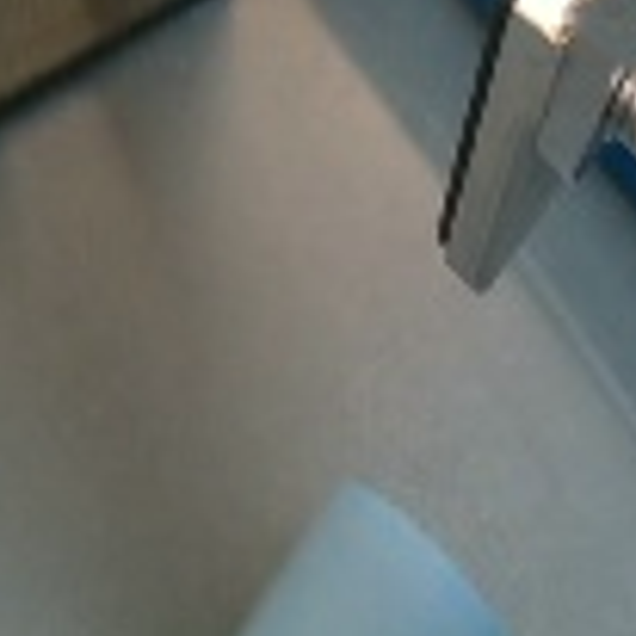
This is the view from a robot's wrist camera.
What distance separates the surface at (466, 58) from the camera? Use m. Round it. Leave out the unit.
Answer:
0.26
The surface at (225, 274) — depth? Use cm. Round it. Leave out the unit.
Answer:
23
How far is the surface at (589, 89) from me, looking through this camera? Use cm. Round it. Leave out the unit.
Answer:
11
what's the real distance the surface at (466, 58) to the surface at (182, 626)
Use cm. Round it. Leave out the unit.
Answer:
14
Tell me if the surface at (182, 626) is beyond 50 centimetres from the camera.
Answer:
no
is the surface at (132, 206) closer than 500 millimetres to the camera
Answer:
yes
